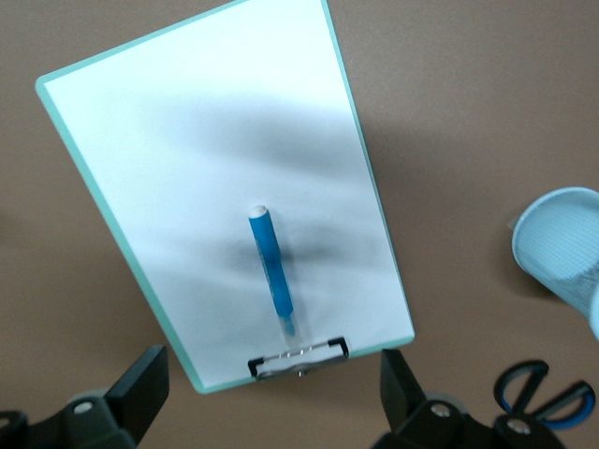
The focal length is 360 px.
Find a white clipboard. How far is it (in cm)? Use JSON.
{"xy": [186, 139], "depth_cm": 28.0}
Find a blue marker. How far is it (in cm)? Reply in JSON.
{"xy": [270, 273], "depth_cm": 30.2}
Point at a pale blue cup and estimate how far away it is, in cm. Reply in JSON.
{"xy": [562, 243], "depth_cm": 27.2}
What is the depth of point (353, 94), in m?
0.27
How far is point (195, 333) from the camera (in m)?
0.34
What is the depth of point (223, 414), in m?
0.37
